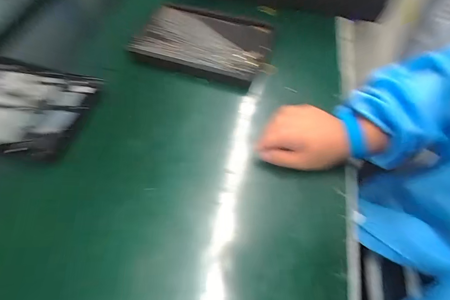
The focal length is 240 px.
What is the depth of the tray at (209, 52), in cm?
44.3
